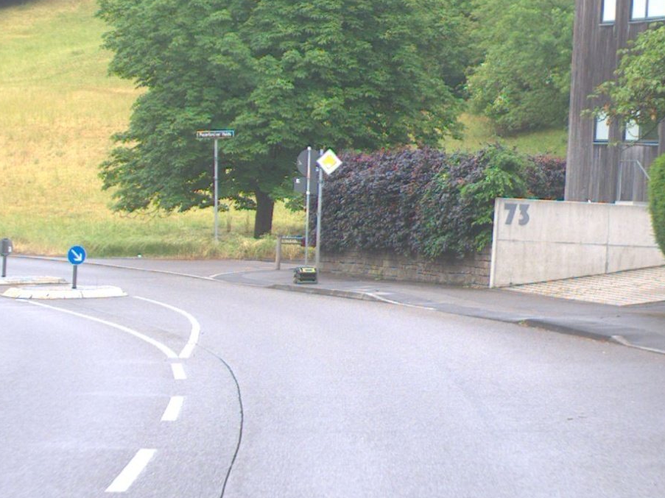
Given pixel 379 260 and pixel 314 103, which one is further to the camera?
pixel 314 103

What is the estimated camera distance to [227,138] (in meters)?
78.2

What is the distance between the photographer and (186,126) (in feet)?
254

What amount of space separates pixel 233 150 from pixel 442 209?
954 inches

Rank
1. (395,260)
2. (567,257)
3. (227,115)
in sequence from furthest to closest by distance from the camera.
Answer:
1. (227,115)
2. (395,260)
3. (567,257)

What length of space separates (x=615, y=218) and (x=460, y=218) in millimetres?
3392

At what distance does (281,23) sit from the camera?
78.8 meters

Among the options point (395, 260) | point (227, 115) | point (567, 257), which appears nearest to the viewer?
point (567, 257)

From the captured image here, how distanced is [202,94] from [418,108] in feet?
23.0

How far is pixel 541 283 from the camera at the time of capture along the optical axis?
51103mm

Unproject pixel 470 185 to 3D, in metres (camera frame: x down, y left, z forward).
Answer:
(-1.33, -2.90, 52.83)

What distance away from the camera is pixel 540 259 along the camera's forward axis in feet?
169

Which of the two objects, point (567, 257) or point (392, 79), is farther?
point (392, 79)

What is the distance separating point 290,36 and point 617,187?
66.1ft

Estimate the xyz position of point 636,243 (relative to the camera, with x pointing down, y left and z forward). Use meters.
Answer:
(-0.12, -6.29, 52.09)

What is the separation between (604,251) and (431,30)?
28.2m

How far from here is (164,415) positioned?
21.2 m

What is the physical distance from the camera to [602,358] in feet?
98.2

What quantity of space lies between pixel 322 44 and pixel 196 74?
4388 millimetres

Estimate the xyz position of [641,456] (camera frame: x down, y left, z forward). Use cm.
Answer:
(141, -211, 1726)

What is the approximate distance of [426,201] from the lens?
5554 centimetres

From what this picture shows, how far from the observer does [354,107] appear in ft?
255
